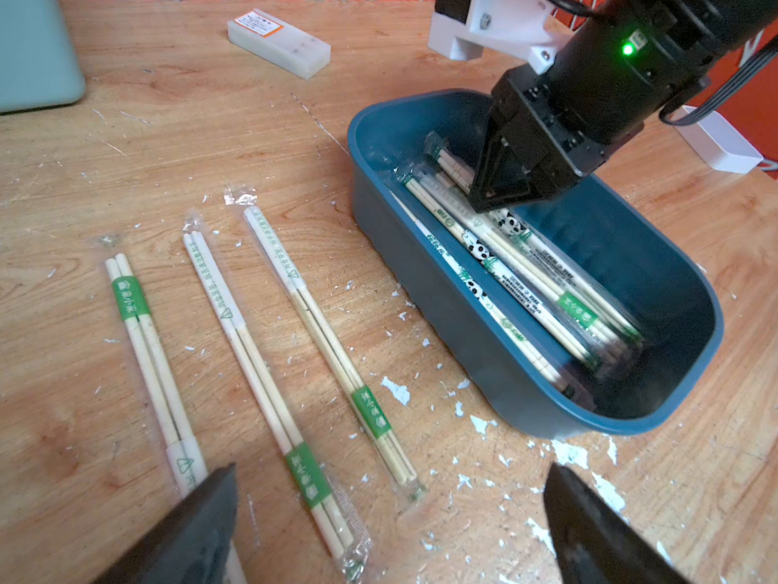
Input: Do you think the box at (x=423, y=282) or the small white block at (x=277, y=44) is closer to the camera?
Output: the box
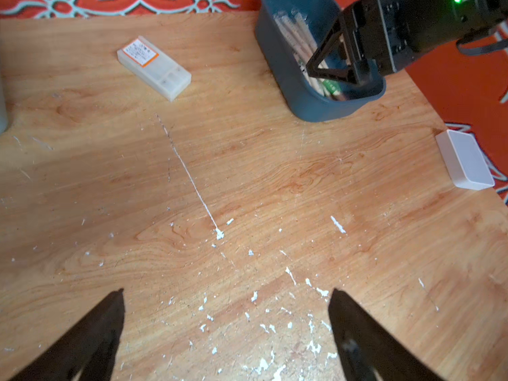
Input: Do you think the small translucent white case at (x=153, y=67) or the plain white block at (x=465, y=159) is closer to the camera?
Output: the small translucent white case
